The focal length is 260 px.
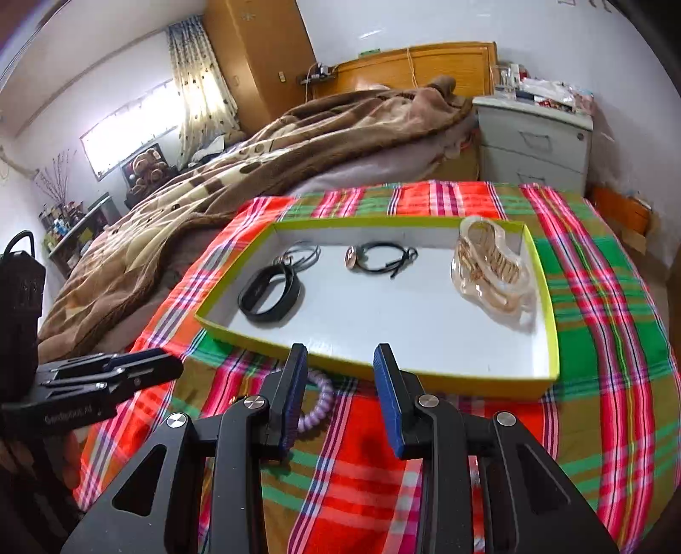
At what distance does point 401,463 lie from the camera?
121mm

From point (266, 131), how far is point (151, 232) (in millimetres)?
815

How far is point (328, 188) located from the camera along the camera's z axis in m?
0.54

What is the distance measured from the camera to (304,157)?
1.835 feet

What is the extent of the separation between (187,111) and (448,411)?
268.2cm

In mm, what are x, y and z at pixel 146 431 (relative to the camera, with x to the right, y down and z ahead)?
(-175, 132, 163)

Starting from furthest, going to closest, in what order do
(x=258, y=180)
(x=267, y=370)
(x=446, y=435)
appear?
(x=258, y=180)
(x=267, y=370)
(x=446, y=435)

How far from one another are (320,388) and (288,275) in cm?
11.3

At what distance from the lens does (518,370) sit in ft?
0.45

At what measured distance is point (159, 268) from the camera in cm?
43.5

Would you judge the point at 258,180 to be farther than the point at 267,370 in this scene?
Yes

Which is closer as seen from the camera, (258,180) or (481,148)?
(258,180)

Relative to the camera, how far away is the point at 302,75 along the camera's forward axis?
1.53 m

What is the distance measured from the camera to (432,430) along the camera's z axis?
65mm

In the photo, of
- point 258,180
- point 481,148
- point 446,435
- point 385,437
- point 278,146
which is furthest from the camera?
point 278,146

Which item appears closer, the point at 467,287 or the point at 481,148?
the point at 467,287

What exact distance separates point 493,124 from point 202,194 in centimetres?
97.4

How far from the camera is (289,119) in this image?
45.89 inches

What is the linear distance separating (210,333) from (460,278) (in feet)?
0.73

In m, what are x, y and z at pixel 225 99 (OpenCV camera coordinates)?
(-1.056, -1.750, 1.824)

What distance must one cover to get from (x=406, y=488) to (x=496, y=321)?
0.13m

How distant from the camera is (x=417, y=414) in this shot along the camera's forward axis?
0.246 feet

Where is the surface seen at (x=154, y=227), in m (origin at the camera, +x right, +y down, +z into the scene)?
(-0.571, -0.182, 0.654)
